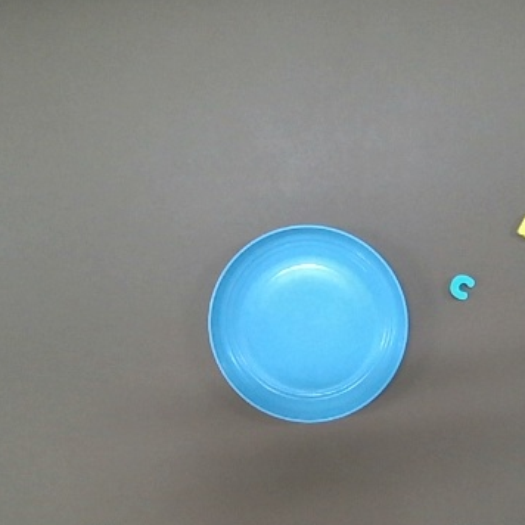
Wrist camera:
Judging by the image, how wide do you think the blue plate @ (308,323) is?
19.8 cm.
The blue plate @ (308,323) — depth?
58.5 cm.
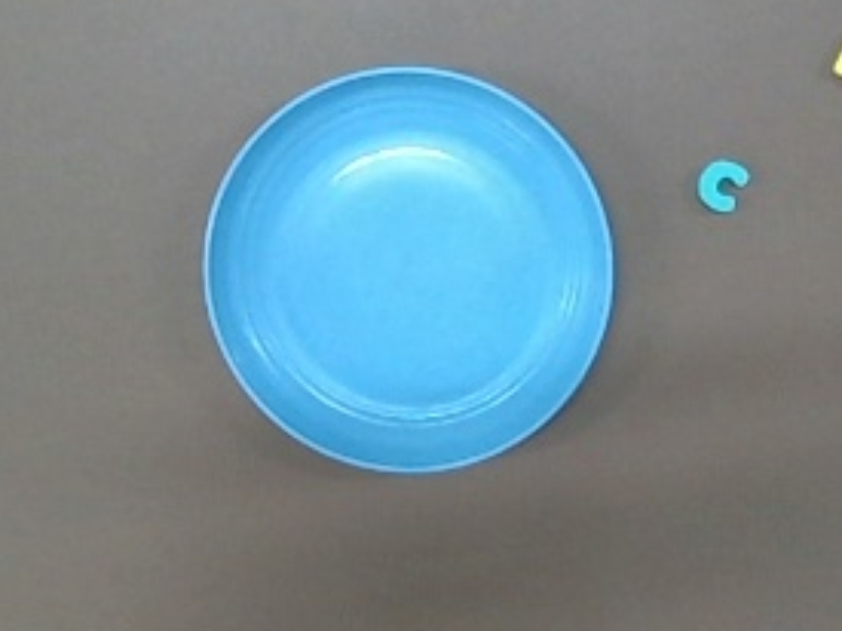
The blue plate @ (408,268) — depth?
59.1 cm.
